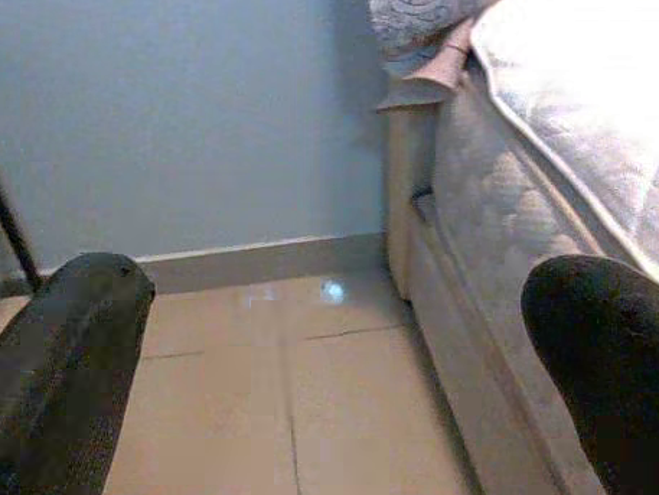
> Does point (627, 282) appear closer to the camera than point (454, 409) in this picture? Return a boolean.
true
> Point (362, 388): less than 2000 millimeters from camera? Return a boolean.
true
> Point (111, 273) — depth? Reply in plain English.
The picture puts point (111, 273) at a depth of 85 millimeters.
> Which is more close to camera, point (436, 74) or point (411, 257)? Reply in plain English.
Comparing point (436, 74) with point (411, 257), the nearer to the camera is point (436, 74).
